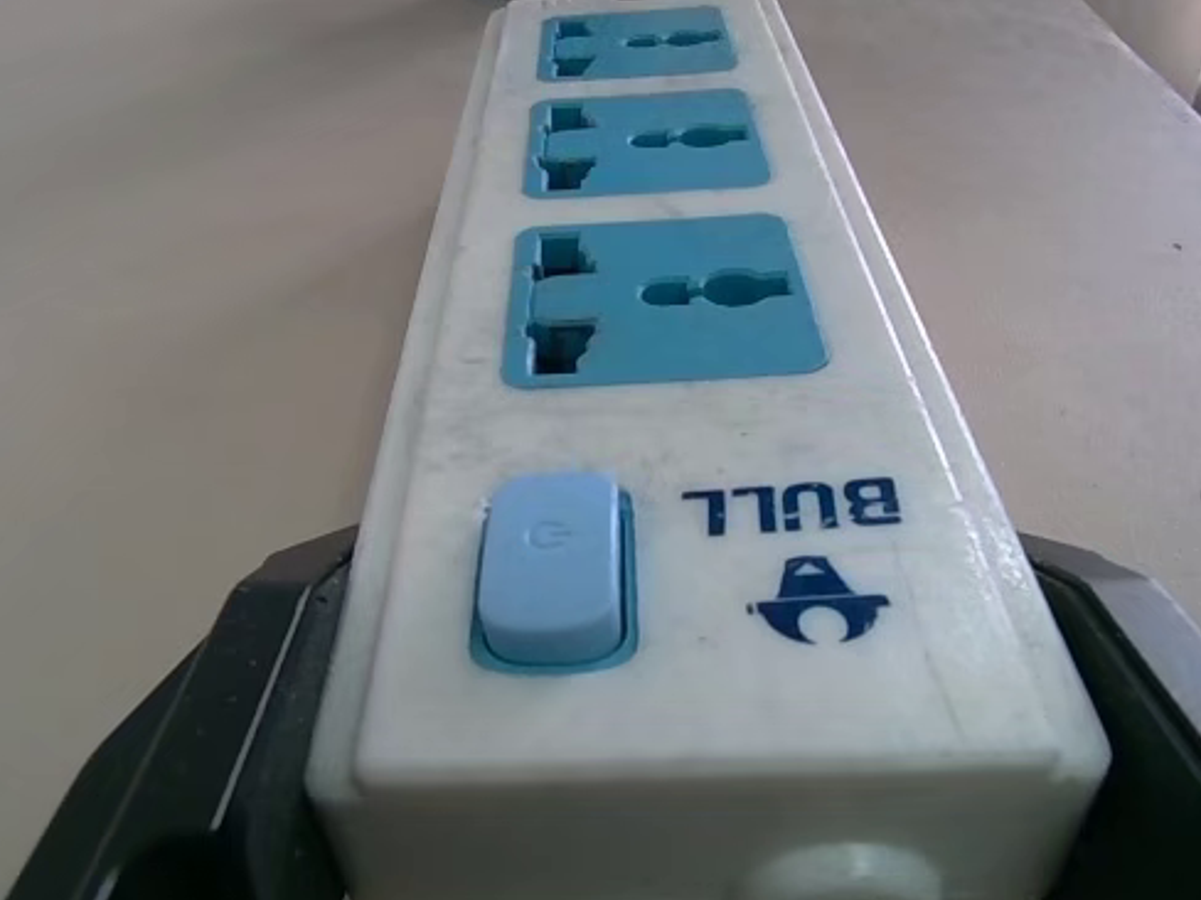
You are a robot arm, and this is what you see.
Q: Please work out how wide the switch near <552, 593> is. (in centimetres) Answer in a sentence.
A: A gripper closing on the switch near <552, 593> needs an opening of about 1.1 cm.
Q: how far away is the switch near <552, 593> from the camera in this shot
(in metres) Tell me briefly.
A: The switch near <552, 593> is at a depth of 0.071 m.
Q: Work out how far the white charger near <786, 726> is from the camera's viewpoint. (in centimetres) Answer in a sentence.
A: Seen from the camera, the white charger near <786, 726> lies at a depth of 6.6 cm.
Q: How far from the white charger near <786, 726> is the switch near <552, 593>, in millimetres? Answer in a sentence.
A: The actual distance between the switch near <552, 593> and the white charger near <786, 726> is close to 19 mm.
